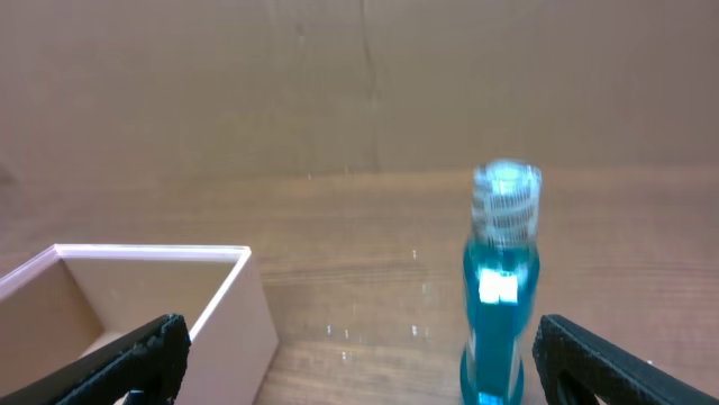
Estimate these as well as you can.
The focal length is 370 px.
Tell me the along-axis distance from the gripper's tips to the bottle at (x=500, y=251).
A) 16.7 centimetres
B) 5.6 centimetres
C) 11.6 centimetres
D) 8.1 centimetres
D

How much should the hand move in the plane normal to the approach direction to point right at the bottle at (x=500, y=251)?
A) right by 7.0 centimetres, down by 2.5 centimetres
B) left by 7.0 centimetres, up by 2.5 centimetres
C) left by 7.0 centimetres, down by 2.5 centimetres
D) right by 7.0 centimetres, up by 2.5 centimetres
A

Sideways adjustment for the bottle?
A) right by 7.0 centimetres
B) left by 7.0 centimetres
A

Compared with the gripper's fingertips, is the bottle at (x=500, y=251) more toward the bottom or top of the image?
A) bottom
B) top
B

